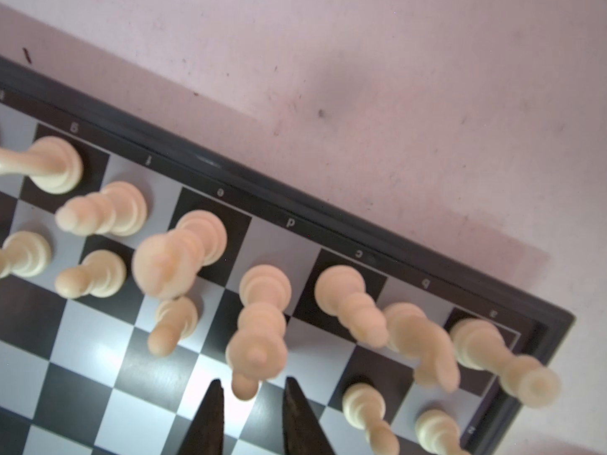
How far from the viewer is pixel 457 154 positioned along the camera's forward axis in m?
0.131

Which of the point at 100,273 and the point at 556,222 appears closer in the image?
the point at 100,273

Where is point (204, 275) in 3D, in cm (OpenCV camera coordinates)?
(-3.8, 1.7, 10.0)

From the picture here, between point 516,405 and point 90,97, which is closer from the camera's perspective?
point 90,97

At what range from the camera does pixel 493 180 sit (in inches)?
5.33

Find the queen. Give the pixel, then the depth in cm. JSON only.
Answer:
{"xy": [262, 288], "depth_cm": 9.3}

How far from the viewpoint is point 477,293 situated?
0.385 ft

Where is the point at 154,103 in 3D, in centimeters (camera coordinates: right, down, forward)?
(-6.2, -4.8, 10.7)

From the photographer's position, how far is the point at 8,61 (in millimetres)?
79

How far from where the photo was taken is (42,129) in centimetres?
8.4

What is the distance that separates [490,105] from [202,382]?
156 mm

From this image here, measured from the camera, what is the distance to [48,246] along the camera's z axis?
0.088 meters

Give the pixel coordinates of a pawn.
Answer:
[245,389]

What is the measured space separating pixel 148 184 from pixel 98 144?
22mm

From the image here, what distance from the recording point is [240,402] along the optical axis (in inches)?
4.32

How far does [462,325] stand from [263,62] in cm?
12.1

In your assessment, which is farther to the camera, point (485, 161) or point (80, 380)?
point (485, 161)

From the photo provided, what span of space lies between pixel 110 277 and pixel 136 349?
3.2 centimetres

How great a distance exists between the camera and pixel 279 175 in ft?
0.394
